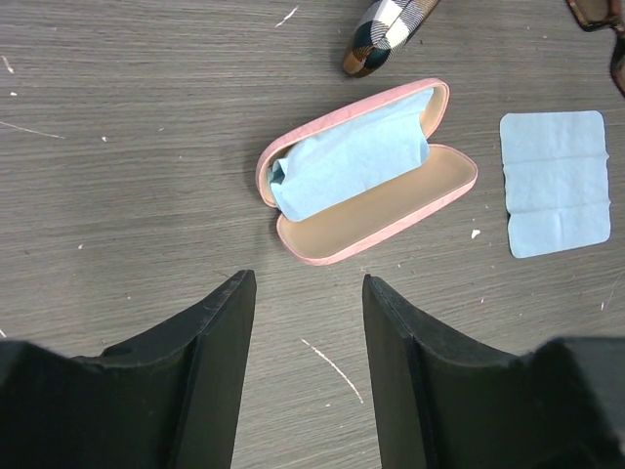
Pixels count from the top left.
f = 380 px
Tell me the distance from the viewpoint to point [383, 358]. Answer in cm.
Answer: 10.4 cm
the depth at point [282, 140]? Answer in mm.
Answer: 239 mm
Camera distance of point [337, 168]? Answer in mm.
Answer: 288 mm
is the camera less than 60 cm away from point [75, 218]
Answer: yes
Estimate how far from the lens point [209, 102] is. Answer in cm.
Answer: 27.2 cm
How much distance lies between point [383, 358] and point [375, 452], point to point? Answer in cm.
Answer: 26.9 cm
